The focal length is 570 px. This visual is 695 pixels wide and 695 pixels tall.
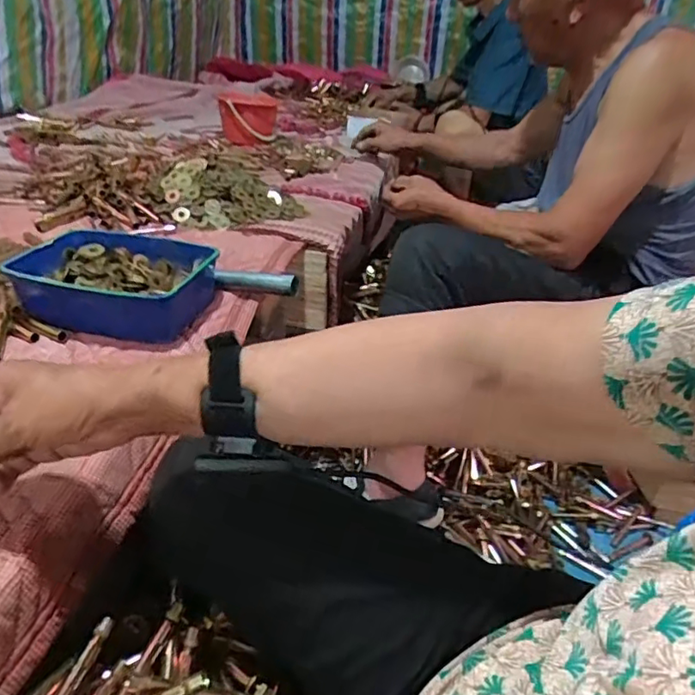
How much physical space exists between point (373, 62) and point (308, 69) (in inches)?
12.21

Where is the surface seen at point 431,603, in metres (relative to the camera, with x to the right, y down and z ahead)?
(0.060, 0.182, 0.404)

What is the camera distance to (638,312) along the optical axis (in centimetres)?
27.6

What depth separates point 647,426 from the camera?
0.903 ft

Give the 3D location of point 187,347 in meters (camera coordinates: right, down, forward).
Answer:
(-0.172, 0.000, 0.615)

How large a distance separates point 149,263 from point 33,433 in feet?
1.263

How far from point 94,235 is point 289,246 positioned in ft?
0.899

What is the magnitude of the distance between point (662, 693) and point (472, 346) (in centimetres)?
18.8

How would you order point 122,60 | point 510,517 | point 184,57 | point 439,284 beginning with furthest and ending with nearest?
point 184,57 > point 122,60 > point 510,517 > point 439,284

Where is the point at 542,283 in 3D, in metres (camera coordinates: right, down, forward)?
(0.328, -0.107, 0.955)

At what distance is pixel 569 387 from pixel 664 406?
0.049 meters

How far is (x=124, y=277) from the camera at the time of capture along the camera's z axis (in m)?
0.680

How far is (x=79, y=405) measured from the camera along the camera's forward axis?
355mm

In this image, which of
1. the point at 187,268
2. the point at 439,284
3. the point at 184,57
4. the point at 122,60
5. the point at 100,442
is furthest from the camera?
the point at 184,57

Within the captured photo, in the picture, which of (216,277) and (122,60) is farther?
(122,60)

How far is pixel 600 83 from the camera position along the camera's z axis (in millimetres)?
989

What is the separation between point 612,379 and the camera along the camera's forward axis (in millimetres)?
275

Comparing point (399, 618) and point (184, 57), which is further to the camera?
point (184, 57)

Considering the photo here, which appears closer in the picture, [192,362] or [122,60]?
[192,362]

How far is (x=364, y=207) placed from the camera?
117.3cm

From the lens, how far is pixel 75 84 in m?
1.695

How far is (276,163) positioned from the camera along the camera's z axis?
1310 millimetres

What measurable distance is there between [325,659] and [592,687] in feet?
0.729
